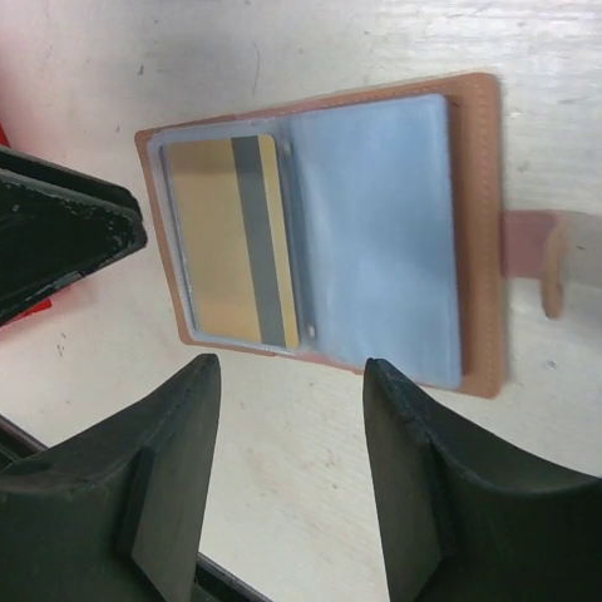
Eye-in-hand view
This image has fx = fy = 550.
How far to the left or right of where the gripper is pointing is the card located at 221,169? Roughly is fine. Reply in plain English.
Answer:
Approximately 1 inch left.
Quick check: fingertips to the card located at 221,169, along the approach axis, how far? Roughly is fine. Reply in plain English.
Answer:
4 inches along the approach axis.
